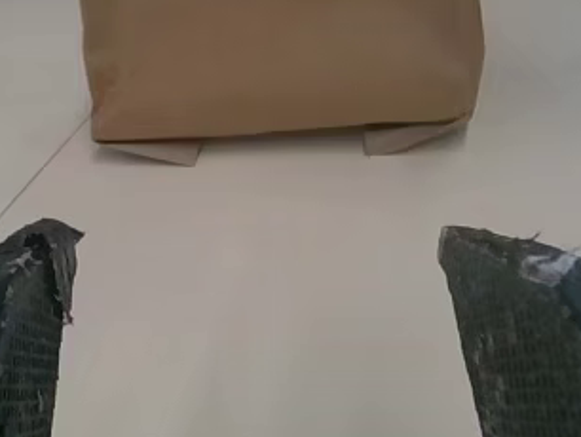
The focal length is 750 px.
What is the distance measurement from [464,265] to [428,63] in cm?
28.5

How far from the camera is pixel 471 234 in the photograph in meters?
0.101

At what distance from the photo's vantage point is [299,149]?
0.398 m

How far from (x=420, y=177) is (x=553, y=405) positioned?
0.291 metres

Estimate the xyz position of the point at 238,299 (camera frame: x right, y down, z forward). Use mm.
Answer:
(-22, 33, 313)

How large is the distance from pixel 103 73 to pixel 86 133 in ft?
0.201

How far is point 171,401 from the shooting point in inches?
10.73

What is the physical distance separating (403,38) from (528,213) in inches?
4.10

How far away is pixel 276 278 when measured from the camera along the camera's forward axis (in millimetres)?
320

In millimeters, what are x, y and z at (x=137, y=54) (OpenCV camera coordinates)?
(-83, -89, 395)

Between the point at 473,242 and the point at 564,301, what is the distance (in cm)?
2.2

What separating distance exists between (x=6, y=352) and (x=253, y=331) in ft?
0.752

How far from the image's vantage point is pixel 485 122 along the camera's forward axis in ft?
1.278

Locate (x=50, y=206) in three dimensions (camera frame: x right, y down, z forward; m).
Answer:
(-0.128, -0.006, 0.389)

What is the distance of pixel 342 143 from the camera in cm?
39.4

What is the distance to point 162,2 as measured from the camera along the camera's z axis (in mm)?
390

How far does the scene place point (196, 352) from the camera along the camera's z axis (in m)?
0.290

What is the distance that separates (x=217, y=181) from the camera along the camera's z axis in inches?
15.18
